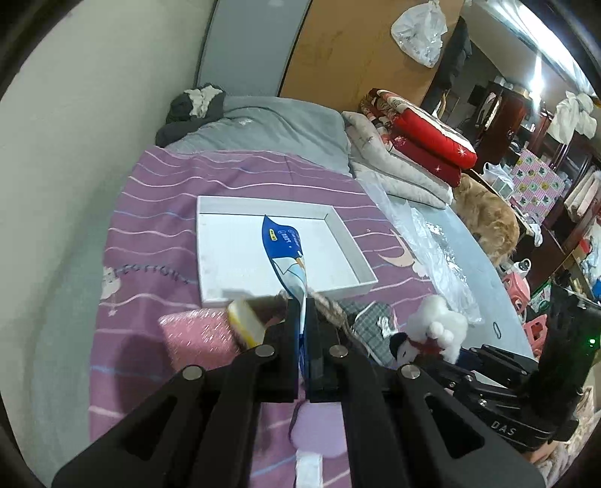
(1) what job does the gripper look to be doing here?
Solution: It seems to be picking up items from the bed and putting them in the white box.
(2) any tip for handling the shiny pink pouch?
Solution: pinch it gently by an edge, it looks soft
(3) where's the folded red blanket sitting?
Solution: on top of the folded white bedding
(4) What's the distance to the plastic sheet @ (431, 255) from the camera position, in m?
Solution: 0.614 m
